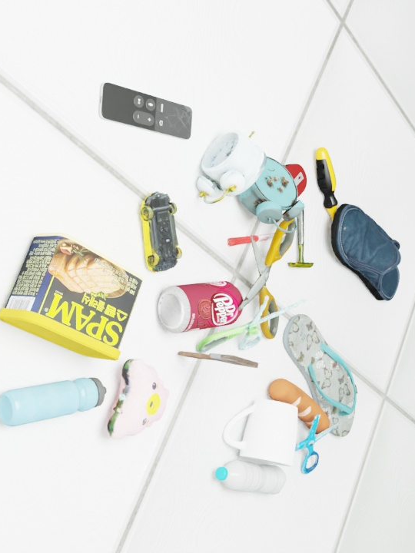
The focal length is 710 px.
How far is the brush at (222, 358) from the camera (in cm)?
92.5
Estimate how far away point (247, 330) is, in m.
0.99
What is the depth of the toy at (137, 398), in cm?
90.0
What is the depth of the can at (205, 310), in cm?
96.1
